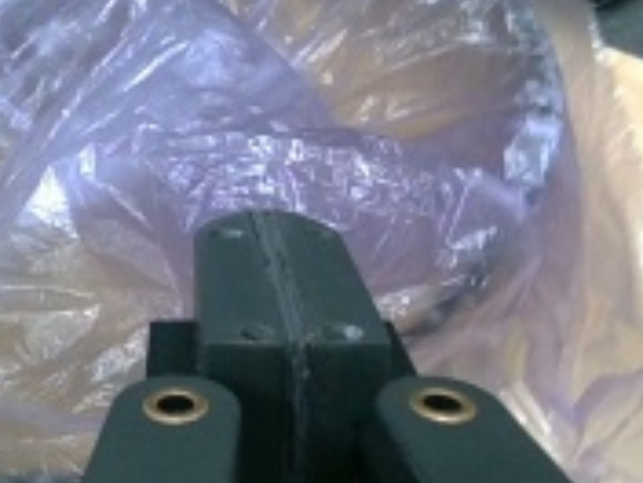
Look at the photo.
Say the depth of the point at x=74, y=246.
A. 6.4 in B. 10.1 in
A
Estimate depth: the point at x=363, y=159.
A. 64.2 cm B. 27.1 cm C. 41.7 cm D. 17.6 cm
D
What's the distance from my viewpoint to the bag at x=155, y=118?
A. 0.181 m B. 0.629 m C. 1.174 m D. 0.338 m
A
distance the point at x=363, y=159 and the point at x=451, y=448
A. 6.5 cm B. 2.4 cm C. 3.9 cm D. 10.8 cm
D
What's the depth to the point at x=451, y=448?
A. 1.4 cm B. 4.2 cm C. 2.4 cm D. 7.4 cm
D
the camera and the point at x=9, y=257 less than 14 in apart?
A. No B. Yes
B
